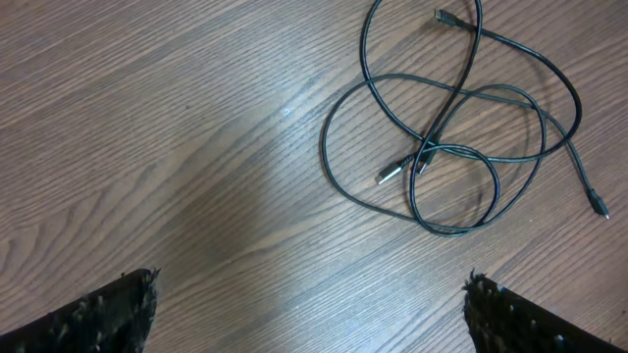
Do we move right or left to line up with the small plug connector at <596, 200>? right
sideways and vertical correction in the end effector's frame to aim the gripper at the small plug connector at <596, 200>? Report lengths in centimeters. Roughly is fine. right 33, then down 11
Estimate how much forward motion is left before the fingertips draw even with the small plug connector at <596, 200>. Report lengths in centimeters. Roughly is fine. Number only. 25
